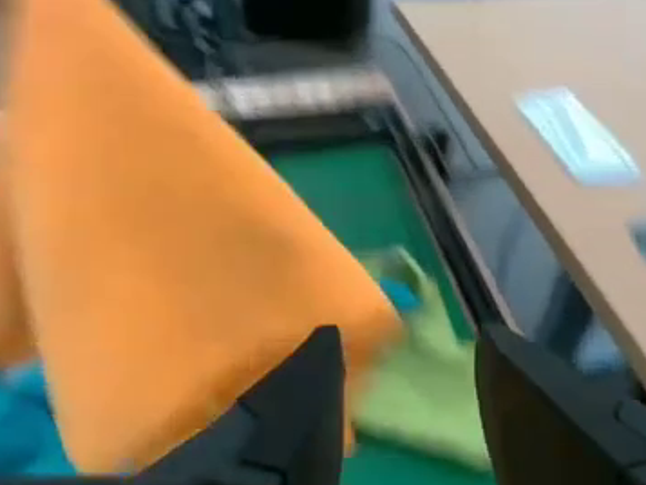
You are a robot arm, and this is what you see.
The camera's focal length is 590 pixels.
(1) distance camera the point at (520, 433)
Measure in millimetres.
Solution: 81
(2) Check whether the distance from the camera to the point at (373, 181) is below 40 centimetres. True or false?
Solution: False.
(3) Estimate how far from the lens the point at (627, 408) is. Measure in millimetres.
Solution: 69
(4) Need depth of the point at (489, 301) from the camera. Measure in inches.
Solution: 21.6
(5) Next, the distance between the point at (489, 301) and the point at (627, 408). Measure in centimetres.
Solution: 49.6
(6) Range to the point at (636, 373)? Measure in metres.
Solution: 0.502
